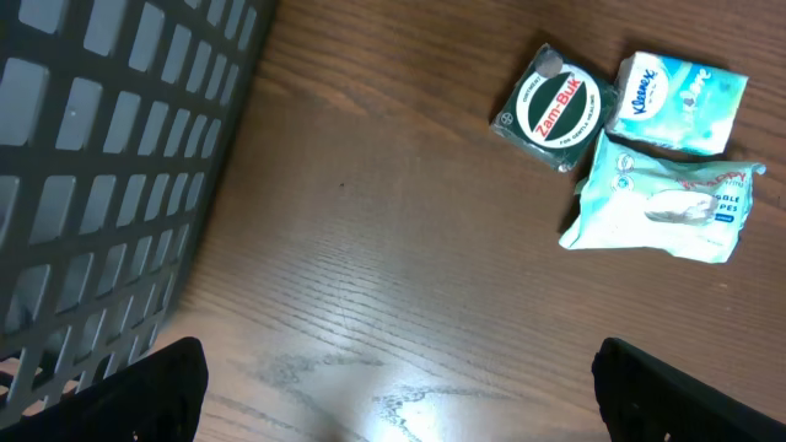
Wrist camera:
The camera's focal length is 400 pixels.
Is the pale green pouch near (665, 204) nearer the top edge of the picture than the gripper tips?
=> yep
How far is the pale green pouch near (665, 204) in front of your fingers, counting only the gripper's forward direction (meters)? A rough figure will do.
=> about 0.17 m
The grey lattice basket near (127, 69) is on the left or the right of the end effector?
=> left
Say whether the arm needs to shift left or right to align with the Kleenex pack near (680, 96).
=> right
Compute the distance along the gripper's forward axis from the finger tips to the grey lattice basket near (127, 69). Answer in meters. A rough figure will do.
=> about 0.09 m
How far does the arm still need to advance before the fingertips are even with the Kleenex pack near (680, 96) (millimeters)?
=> about 197 mm
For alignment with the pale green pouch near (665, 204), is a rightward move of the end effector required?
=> yep
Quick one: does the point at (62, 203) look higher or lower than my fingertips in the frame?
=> higher
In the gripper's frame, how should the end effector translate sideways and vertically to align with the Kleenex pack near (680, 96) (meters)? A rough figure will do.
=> 0.19 m right, 0.03 m up
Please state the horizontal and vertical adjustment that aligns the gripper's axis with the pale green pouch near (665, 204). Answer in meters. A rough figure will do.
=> 0.18 m right, 0.03 m down
